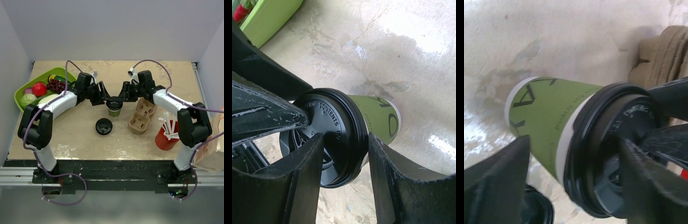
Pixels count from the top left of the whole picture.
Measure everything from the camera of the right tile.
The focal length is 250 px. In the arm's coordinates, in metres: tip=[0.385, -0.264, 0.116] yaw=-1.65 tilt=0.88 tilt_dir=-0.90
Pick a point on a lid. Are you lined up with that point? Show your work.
Lid: at (599, 149)
Where the gripper would land, going straight down: (573, 140)
Gap right in the image: about 0.002 m
Gap up in the image: about 0.001 m
Image right, in the arm's axes = (cos(yaw), sin(yaw)) = (cos(-1.65), sin(-1.65)) = (-0.079, -0.997)
Image up, in the arm's axes = (-sin(yaw), cos(yaw)) = (0.997, -0.079)
Move = gap right * image right + gap up * image up = 0.002 * (-0.079, -0.997) + 0.001 * (0.997, -0.079) = (0.001, -0.002) m
New position = tip + move = (0.385, -0.264) + (0.001, -0.002) = (0.386, -0.266) m
Length of the move = sqrt(0.001^2 + (-0.002)^2) = 0.002 m
Lined up (within 0.02 m)? 0.002 < 0.02, so yes
